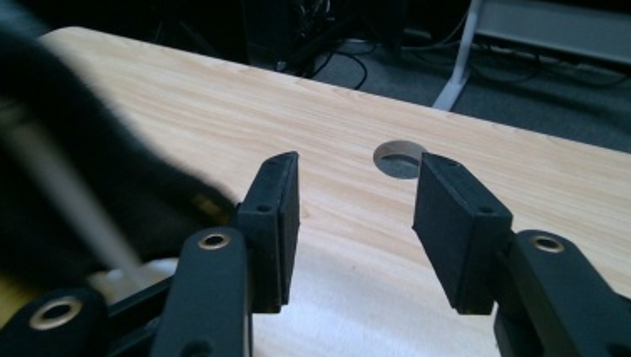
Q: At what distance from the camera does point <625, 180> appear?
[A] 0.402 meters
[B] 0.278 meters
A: B
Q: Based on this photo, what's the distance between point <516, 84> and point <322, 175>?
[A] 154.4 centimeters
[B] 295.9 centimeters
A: A
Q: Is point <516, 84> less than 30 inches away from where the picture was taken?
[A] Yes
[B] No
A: B
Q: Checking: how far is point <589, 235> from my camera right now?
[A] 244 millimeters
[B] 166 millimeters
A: A
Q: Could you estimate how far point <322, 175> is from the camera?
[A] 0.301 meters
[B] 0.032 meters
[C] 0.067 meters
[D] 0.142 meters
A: A
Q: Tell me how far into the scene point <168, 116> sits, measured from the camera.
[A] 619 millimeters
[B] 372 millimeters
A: B
